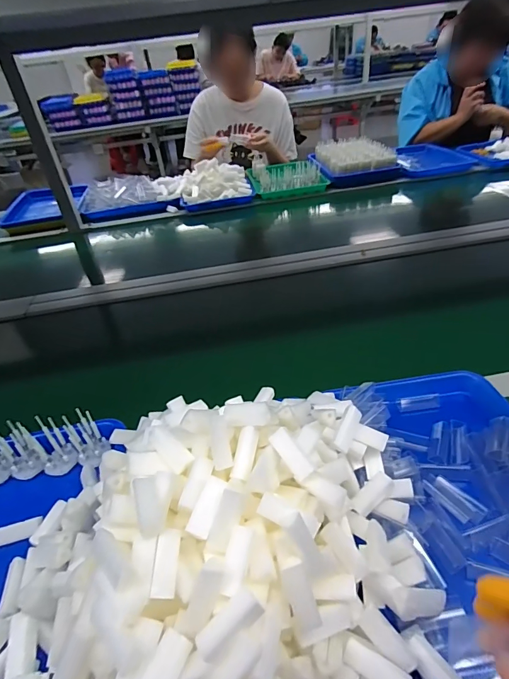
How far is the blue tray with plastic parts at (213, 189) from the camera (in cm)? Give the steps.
Edge pixels: (180, 202), (254, 189)
True span ≈ 25.7 cm
Span in pixels = √((254 - 180)² + (202 - 189)²) = 75 px
Focal length ≈ 390 px
Depth = focal length · true span / span in pixels = 390 · 25.7 / 75 = 133.6 cm
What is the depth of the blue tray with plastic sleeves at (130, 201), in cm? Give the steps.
Edge pixels: (80, 204), (180, 189)
True span ≈ 34.9 cm
Span in pixels = √((180 - 80)² + (204 - 189)²) = 101 px
Depth = focal length · true span / span in pixels = 390 · 34.9 / 101 = 134.8 cm
